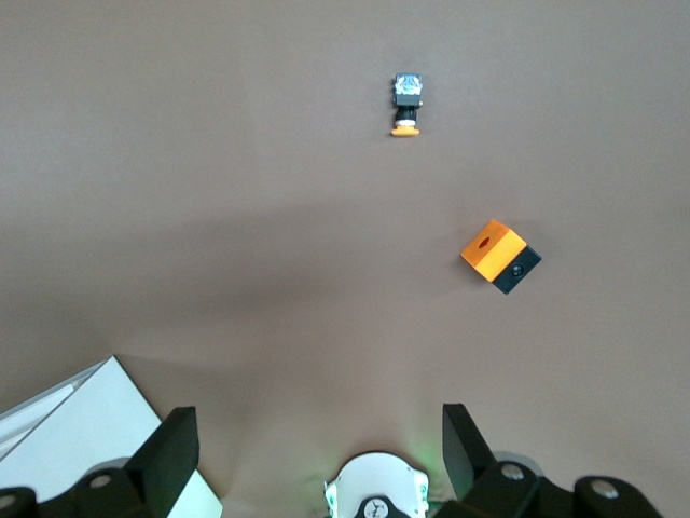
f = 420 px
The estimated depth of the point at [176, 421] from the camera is 14 centimeters.
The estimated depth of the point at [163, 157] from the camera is 60 centimeters.
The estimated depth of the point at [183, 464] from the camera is 14 centimeters.
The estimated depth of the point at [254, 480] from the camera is 76 centimeters.
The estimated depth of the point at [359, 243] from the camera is 64 centimeters.
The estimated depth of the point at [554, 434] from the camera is 74 centimeters.
